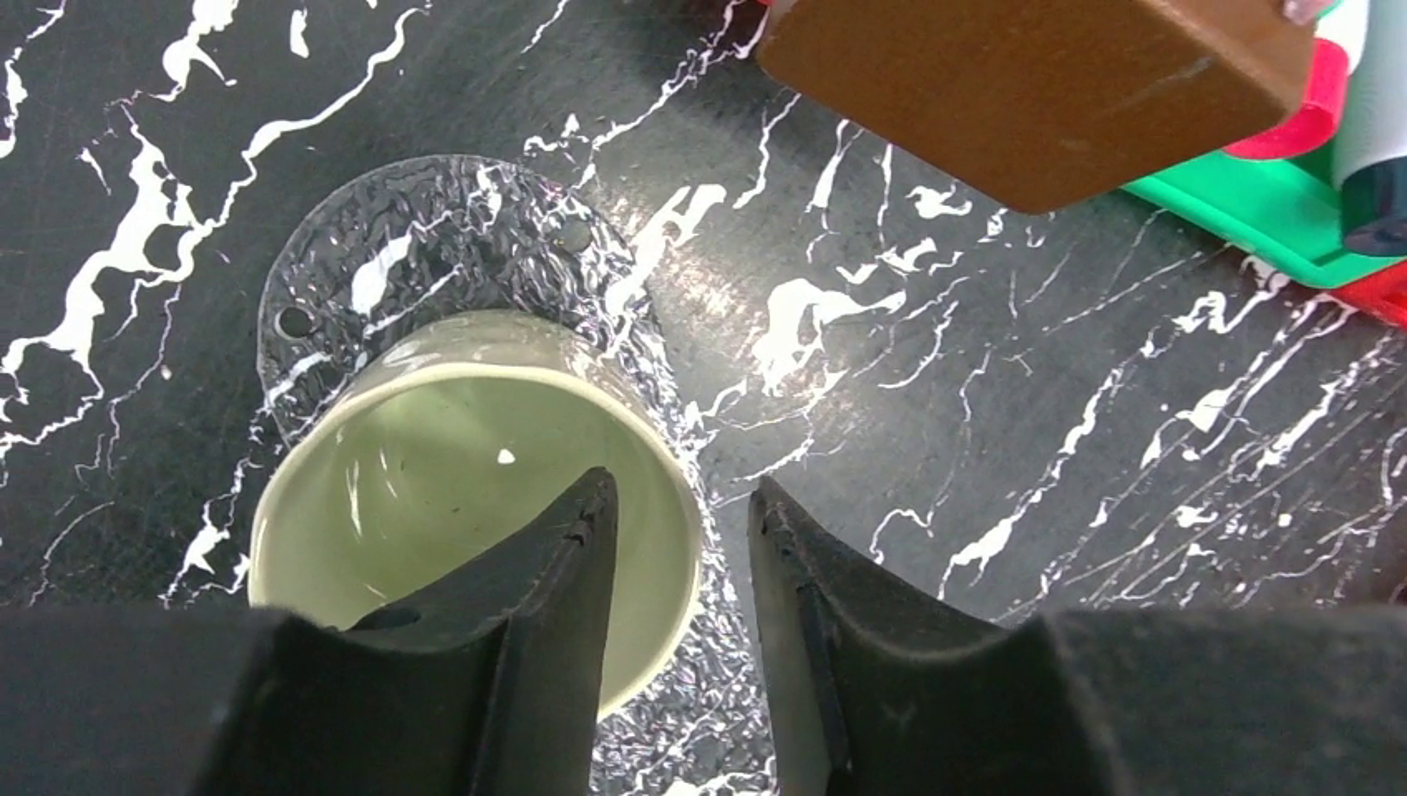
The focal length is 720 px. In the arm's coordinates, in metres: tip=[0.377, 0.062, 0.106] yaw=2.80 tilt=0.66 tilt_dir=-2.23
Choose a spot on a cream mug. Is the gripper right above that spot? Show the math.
Cream mug: at (490, 407)
Spot straight below the gripper: (679, 490)
Gap right in the picture ≈ -0.040 m
Gap up in the picture ≈ 0.000 m
Picture right, in the arm's axes = (cos(yaw), sin(yaw)) = (cos(2.80), sin(2.80)) = (-0.942, 0.335)
Picture up, in the arm's axes = (-sin(yaw), cos(yaw)) = (-0.335, -0.942)
Move = gap right × picture right + gap up × picture up = -0.040 × (-0.942, 0.335) + 0.000 × (-0.335, -0.942) = (0.038, -0.013) m
New position = tip + move = (0.377, 0.062) + (0.038, -0.013) = (0.415, 0.049) m
Distance to move = √(0.038² + (-0.013)²) = 0.040 m
Lined up (within 0.02 m)? 0.040 ≥ 0.02, so no
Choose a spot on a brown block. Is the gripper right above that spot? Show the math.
Brown block: at (1052, 98)
Spot straight below the gripper: (679, 490)
Gap right in the picture ≈ 0.064 m
Gap up in the picture ≈ 0.076 m
Picture right, in the arm's axes = (cos(yaw), sin(yaw)) = (cos(2.80), sin(2.80)) = (-0.942, 0.335)
Picture up, in the arm's axes = (-sin(yaw), cos(yaw)) = (-0.335, -0.942)
Move = gap right × picture right + gap up × picture up = 0.064 × (-0.942, 0.335) + 0.076 × (-0.335, -0.942) = (-0.086, -0.050) m
New position = tip + move = (0.377, 0.062) + (-0.086, -0.050) = (0.291, 0.012) m
Distance to move = √((-0.086)² + (-0.050)²) = 0.099 m
Lined up (within 0.02 m)? 0.099 ≥ 0.02, so no
